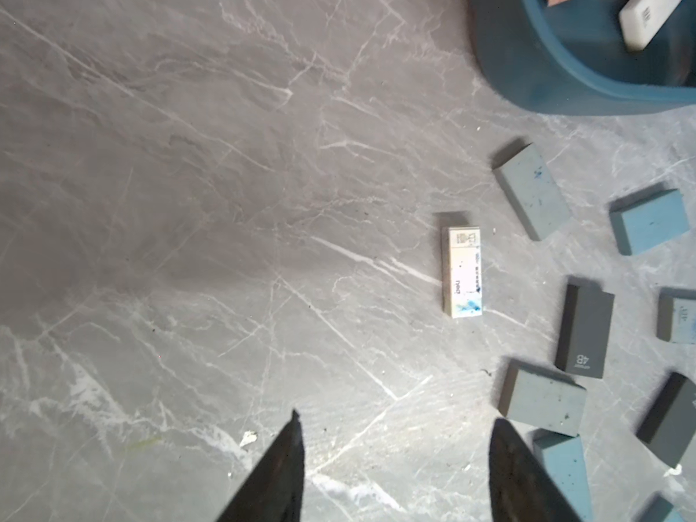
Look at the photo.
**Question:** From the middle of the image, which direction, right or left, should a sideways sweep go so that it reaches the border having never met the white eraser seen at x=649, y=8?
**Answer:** left

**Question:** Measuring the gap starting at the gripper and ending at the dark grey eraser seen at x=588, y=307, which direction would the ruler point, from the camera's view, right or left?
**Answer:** right

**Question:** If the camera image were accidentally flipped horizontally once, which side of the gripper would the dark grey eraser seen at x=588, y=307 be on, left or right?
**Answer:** left

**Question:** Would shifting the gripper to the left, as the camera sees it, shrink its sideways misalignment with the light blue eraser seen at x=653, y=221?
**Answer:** no

